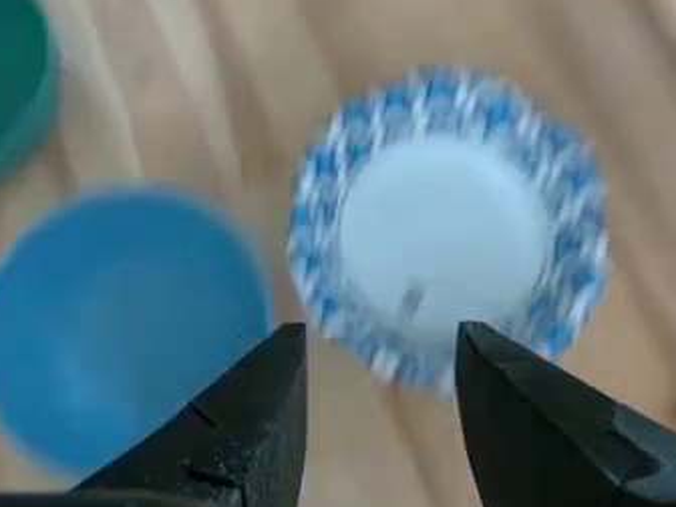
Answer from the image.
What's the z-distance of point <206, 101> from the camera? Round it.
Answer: Around 43 cm.
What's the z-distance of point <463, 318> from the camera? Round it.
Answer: Maybe 39 cm.
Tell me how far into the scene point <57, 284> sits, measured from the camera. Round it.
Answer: Its depth is about 36 cm.
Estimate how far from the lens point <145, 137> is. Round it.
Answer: The depth is 43 cm.
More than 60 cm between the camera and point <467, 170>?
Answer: no
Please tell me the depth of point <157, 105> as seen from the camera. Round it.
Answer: Depth: 43 cm.
